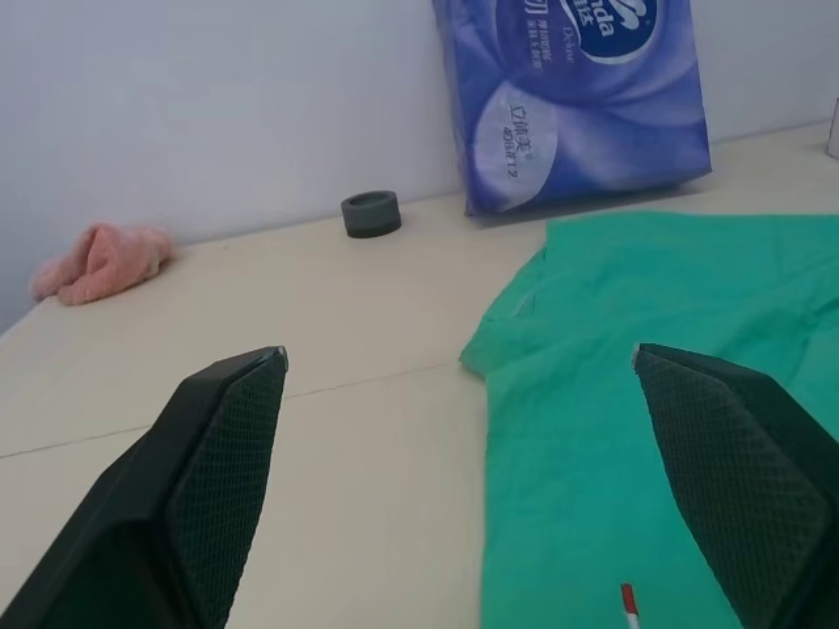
Measured along its longest side, the cloth located at (112, 258) is about 14.7 centimeters.
